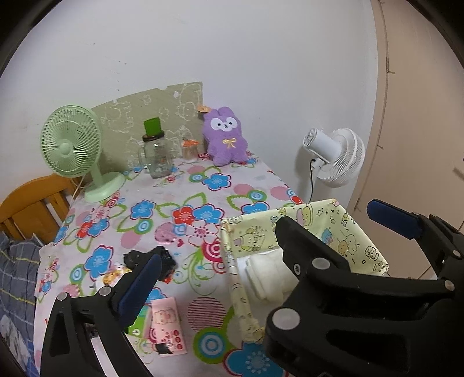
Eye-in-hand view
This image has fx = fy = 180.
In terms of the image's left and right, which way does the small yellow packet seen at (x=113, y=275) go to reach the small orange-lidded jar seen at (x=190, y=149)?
Right.

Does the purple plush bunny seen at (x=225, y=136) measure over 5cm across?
Yes.

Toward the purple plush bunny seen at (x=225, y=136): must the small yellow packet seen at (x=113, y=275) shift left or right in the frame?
Right.

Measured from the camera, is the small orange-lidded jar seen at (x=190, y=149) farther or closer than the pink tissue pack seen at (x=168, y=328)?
Farther.

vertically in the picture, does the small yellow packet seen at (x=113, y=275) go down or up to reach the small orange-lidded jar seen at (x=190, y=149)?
Up.

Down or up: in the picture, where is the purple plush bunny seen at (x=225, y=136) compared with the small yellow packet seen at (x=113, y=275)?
Up.

